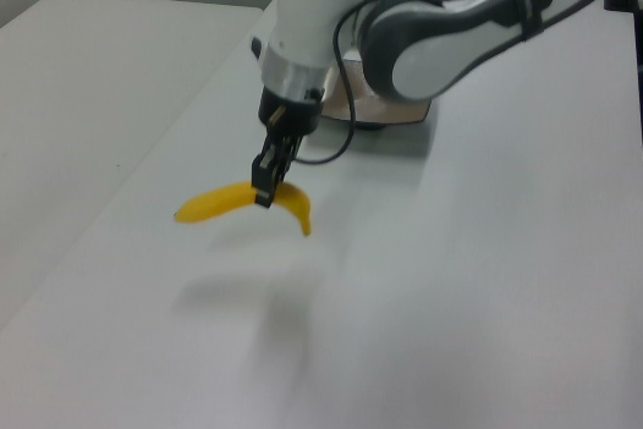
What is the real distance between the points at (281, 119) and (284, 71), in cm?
6.5
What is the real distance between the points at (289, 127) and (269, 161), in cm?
4.9
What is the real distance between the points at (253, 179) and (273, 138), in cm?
5.8
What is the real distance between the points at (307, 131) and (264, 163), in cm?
6.3
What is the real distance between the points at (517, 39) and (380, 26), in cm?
13.6
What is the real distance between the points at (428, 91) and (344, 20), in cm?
12.0
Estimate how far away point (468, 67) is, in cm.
74.5
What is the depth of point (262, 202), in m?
0.96
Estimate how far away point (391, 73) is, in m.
0.73
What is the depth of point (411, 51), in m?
0.72
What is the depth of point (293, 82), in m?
0.82
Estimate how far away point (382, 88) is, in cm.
75.3
